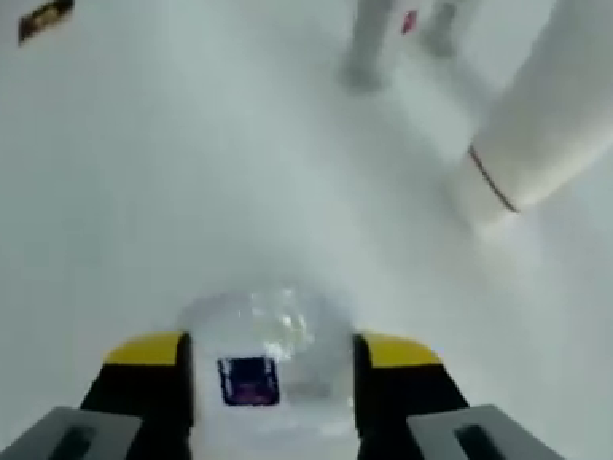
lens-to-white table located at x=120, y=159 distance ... 0.16 metres
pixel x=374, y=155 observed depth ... 0.18 metres
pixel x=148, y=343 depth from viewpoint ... 0.10 metres
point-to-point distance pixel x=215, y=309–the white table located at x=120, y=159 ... 0.10 metres
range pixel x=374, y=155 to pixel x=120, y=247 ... 0.14 metres
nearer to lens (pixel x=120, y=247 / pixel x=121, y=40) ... pixel x=120, y=247
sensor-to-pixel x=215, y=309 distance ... 0.14 metres
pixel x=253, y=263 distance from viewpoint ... 0.15 metres
